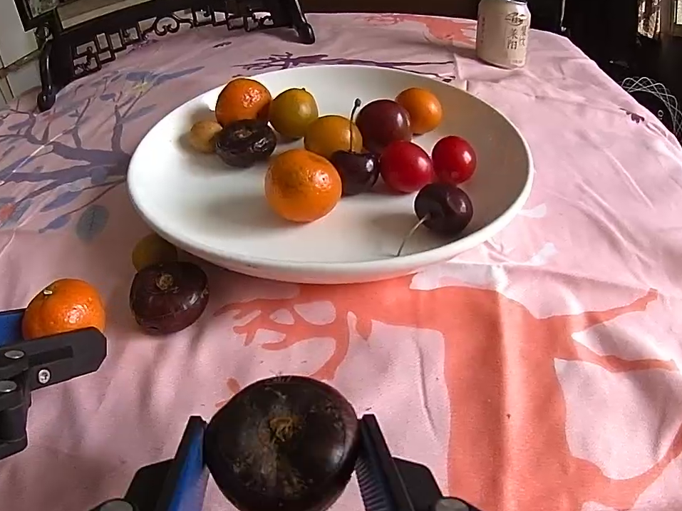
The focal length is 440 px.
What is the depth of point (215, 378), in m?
0.19
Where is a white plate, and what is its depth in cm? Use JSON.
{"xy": [210, 207], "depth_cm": 26.0}
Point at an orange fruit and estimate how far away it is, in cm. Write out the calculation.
Pixel: (301, 181)
Edge pixels: (268, 169), (336, 204)
Apparent size = √((336 − 268)² + (204 − 169)²) = 76 px
Physical size ≈ 4.0 cm
Distance = focal length × physical size ÷ apparent size = 440 × 4.0 ÷ 76 = 23.2 cm
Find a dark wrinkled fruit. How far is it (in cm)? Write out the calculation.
Pixel: (281, 442)
Edge pixels: (231, 501), (339, 393)
Apparent size = √((339 − 231)² + (501 − 393)²) = 153 px
Physical size ≈ 4.0 cm
Distance = focal length × physical size ÷ apparent size = 440 × 4.0 ÷ 153 = 11.5 cm
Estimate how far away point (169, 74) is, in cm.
45.4
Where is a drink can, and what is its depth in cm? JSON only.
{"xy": [503, 17], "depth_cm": 36.4}
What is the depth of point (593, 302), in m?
0.19
